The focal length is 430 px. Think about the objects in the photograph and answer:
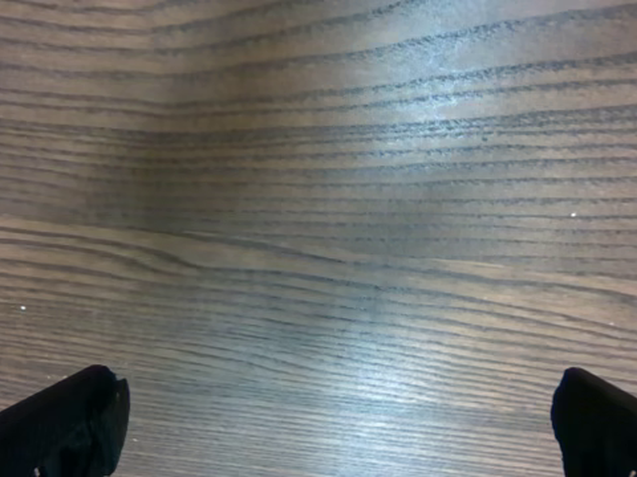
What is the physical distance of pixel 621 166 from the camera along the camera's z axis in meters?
0.161

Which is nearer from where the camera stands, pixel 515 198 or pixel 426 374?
pixel 515 198

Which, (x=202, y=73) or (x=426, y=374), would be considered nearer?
(x=202, y=73)

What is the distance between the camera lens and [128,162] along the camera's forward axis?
17.0cm

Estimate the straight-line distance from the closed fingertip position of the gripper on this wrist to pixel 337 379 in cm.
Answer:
10.8

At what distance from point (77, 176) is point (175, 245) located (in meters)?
0.047

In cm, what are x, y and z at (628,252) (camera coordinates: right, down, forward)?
(12.6, 0.6, 17.2)

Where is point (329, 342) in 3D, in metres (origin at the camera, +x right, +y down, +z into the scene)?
(0.005, 0.046, 0.192)

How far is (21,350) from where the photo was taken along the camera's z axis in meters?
0.201

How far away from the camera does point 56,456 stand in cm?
7.7

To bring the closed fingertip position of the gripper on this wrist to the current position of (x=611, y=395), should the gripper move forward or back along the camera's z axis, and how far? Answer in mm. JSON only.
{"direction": "back", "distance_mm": 18}

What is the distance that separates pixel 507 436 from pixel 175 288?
0.171m

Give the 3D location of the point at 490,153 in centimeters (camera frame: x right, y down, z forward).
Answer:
(6.5, -3.2, 16.2)

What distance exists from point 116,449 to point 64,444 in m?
0.020

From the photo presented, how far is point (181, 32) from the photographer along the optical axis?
6.05 inches

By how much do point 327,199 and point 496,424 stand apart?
0.137m

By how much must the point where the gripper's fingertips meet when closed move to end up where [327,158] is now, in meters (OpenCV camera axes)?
(0.003, -0.065, 0.070)

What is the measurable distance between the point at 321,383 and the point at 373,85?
0.432ft

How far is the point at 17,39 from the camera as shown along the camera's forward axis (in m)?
0.157

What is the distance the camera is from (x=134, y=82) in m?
0.160

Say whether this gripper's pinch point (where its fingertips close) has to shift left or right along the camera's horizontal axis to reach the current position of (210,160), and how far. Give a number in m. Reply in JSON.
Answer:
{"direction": "left", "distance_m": 0.042}

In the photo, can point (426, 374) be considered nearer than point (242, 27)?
No

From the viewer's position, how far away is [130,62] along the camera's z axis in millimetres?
158

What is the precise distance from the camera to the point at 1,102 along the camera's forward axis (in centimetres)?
16.5

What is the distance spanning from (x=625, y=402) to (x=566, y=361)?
130 millimetres
